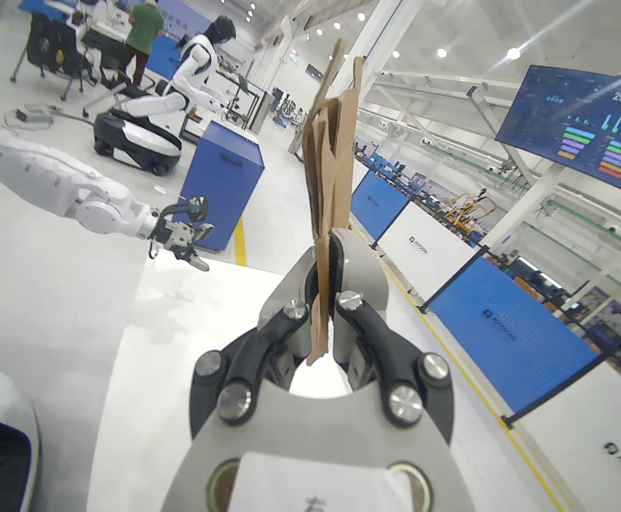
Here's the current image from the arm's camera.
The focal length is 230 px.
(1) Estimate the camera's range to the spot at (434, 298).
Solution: The spot at (434, 298) sits about 11.2 feet away.
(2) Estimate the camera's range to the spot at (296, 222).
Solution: The spot at (296, 222) sits about 11.7 feet away.
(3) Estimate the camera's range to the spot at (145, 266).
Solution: The spot at (145, 266) sits about 2.1 feet away.
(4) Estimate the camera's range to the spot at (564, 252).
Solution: The spot at (564, 252) sits about 12.0 feet away.
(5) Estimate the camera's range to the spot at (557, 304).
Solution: The spot at (557, 304) sits about 9.0 feet away.
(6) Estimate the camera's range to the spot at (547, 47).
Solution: The spot at (547, 47) sits about 9.3 feet away.
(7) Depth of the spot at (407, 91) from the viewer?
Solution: It's roughly 19.2 feet from the lens.
